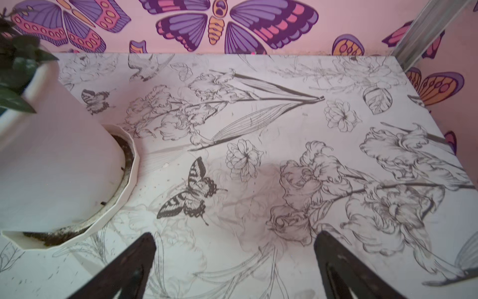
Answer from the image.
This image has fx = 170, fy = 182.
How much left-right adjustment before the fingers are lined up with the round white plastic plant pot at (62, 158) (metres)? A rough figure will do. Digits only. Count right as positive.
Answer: -0.16
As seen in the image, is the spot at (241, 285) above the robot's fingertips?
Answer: no
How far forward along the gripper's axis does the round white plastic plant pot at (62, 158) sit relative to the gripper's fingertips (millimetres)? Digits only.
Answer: 68
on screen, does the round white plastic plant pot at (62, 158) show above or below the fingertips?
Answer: above
